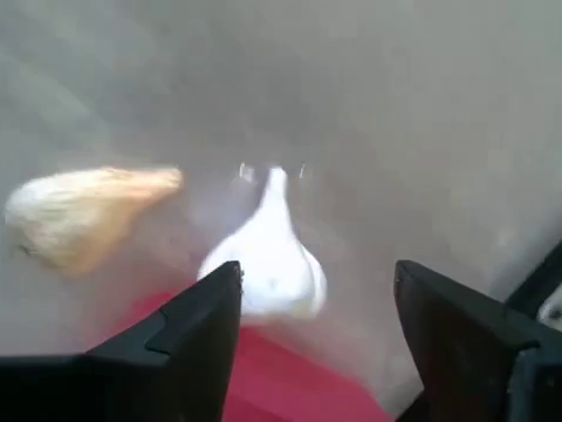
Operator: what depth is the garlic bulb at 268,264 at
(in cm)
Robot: 16.1 centimetres.
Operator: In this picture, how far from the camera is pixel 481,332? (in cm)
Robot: 6.6 centimetres.
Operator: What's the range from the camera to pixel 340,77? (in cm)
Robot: 18.9 centimetres.
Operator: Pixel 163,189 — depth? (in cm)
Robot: 17.6 centimetres.
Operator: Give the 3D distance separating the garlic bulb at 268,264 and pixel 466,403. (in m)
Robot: 0.100 metres.
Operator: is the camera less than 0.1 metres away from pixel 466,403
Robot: Yes.
